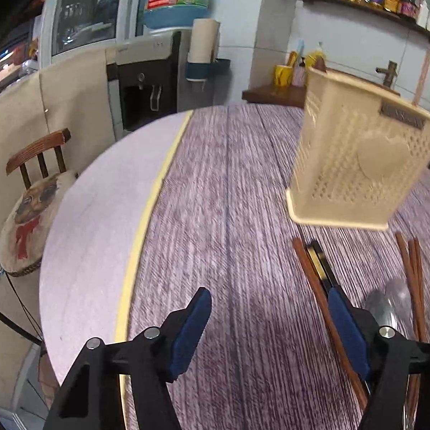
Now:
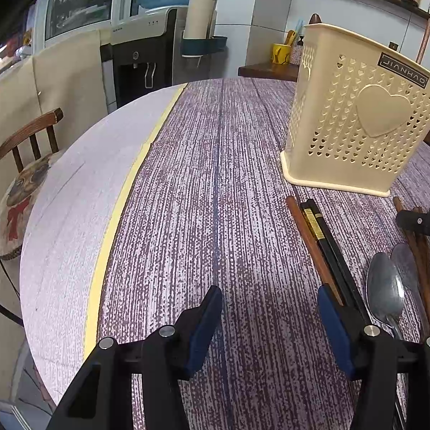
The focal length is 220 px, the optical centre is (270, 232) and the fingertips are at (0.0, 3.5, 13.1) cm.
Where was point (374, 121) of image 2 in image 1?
[373, 165]
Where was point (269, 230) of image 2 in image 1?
[277, 271]
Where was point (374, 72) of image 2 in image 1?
[374, 120]
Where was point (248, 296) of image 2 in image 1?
[260, 330]
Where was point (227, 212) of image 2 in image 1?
[239, 254]
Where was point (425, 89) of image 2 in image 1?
[422, 131]
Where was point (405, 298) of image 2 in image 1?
[398, 327]
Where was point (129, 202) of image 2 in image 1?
[147, 241]
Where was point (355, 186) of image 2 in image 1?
[355, 222]
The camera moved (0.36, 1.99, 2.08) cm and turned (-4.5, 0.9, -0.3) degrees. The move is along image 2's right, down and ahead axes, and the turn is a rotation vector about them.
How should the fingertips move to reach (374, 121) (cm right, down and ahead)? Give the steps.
In image 1: (373, 165)
Lens distortion: too large to triangulate
Estimated depth ≈ 15.3 cm
Right of the camera ≈ 8.8 cm
Down from the camera ≈ -9.4 cm
Offset = (right, down, depth) - fingertips = (8.8, -9.4, 15.3) - (0.0, 3.5, 13.1) = (8.8, -12.9, 2.2) cm
Between the fingers? no
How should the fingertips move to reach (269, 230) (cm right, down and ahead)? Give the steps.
In image 1: (277, 271)
Lens distortion: small
Corrected for the turn = (277, 271) rotated by (4.5, -0.9, 0.3) degrees = (273, 253)
Disparity in y = 253 - 230 = 23 px
Pixels from centre = 253 - 232 = 21 px
Depth = (focal length * move down - pixels from centre * move ahead) / disparity = (220 * 1.99 - 21 * 2.08) / 23 = (437.8 - 43.68) / 23 = 394.12 / 23 = 17.1 cm
Right of the camera = (x - centre x) * depth / focal length = (269 - 270) * 17.1 / 220 = -0.1 cm
Down from the camera = (y - centre y) * depth / focal length = (230 - 232) * 17.1 / 220 = -0.2 cm
Offset = (right, down, depth) - fingertips = (-0.1, -0.2, 17.1) - (0.0, 3.5, 13.1) = (-0.1, -3.7, 4.0) cm
Between the fingers? no
